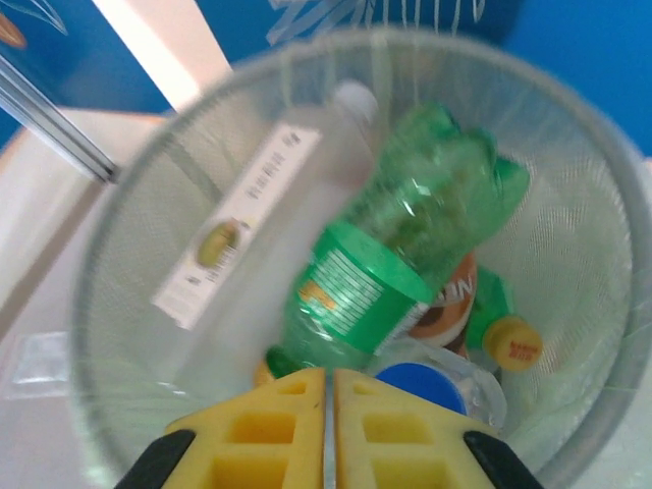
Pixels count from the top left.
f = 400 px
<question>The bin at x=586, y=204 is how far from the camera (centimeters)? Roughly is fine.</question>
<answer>18</answer>
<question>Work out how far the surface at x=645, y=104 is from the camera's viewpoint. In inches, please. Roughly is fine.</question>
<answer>11</answer>
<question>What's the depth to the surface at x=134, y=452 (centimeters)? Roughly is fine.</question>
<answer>17</answer>
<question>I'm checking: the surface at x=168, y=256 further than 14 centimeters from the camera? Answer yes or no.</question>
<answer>yes</answer>
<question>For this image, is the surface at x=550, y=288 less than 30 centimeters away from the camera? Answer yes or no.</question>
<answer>yes</answer>
